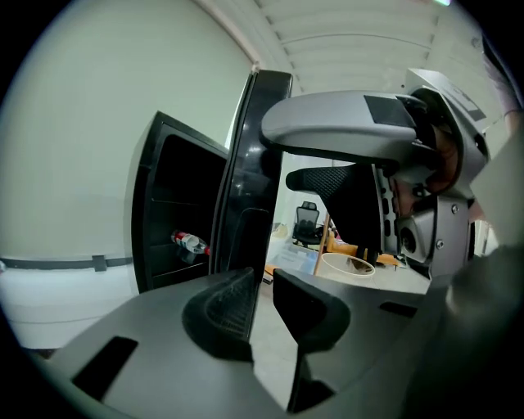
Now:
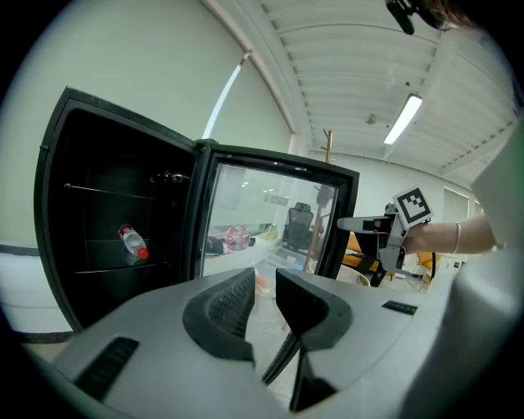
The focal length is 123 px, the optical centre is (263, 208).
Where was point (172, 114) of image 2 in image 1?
[198, 128]
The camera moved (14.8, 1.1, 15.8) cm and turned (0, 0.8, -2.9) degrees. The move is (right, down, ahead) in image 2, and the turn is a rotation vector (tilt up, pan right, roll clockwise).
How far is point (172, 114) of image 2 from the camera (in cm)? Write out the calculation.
Match in image 1: (198, 128)
Lens distortion: too large to triangulate
Depth by eye ≈ 59.9 cm
